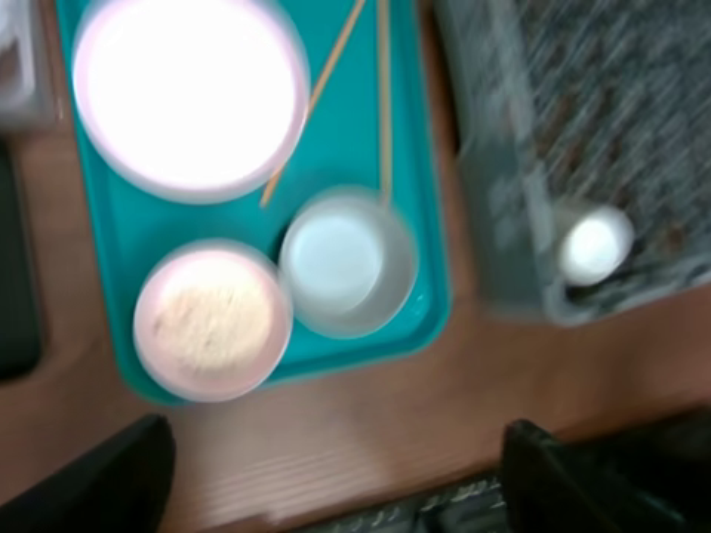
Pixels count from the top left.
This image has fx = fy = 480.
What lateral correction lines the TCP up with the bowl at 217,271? 0.103 m to the left.
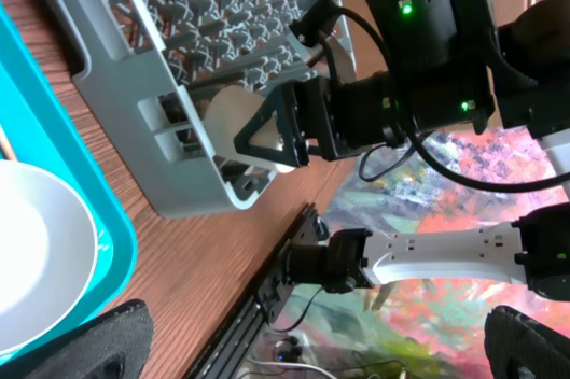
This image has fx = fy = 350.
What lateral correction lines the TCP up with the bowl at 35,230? 0.218 m to the left.
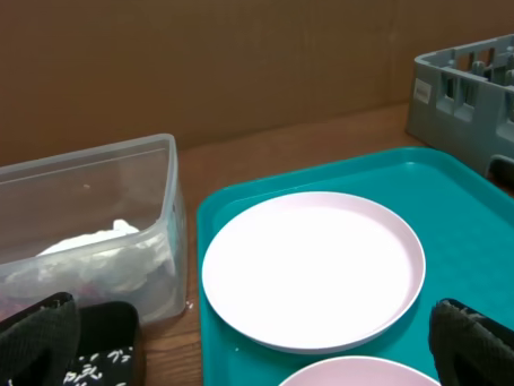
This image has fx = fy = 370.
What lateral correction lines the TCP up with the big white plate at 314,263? 0.053 m to the right.
